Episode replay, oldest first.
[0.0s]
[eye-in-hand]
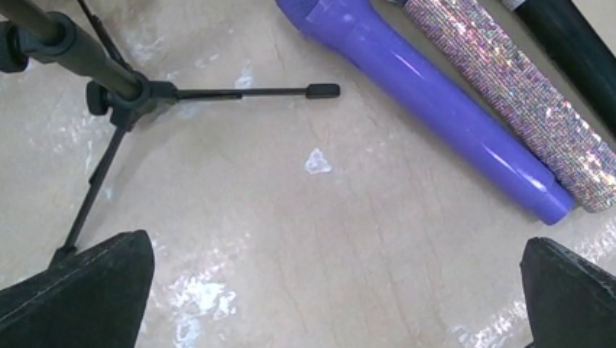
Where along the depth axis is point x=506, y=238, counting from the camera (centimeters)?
41.1

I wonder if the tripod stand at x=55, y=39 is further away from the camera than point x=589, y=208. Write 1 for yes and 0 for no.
0

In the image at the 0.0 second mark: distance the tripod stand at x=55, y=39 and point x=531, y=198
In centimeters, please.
28.4

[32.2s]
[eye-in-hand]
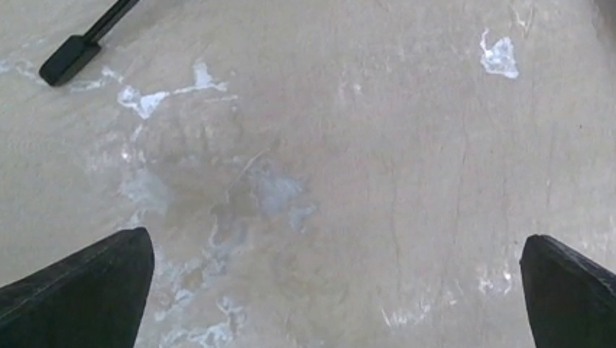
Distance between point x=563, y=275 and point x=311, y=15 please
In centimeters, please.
16.5

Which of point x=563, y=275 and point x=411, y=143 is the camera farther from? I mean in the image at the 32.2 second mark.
point x=411, y=143

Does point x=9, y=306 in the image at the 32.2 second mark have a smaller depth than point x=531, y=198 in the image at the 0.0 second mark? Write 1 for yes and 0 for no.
1

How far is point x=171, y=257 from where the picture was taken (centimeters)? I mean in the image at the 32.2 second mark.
25.4

